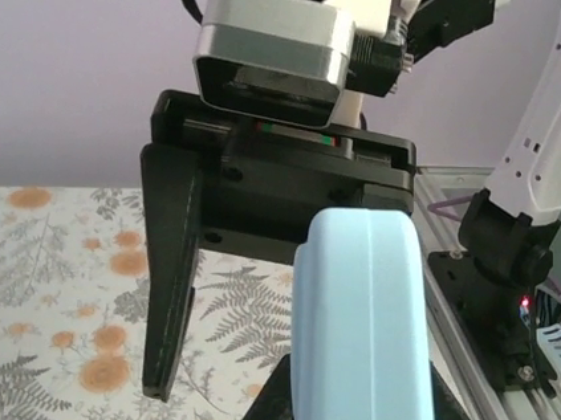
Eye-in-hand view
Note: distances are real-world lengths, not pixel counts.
### How far is point (303, 361) to point (214, 237)?
18 cm

### distance from camera to the case at (362, 353)?
7 cm

### in the picture how much farther away point (27, 353) is than point (277, 376)
45 cm

### What depth would a depth sensor at the camera report for point (472, 388)?
54 cm

### Is point (214, 237) farther from the camera than point (303, 361)?
Yes

### How far back from the lens is point (378, 302)?
8 cm

### Point (72, 266) — depth?
63 cm

